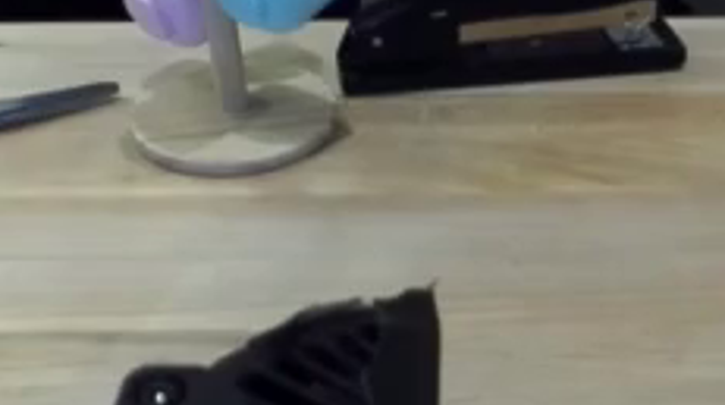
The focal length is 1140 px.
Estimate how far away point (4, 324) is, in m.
0.445
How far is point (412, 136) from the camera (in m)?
0.559
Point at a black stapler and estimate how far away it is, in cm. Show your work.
Pixel: (557, 20)
Opposite edges: (346, 33), (656, 7)
Apparent size = √((656 - 346)² + (33 - 7)²) = 311 px
True size ≈ 16.3 cm
Distance from the camera = focal length · true size / apparent size = 1140 · 16.3 / 311 = 59.7 cm
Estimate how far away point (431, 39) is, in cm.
58.4
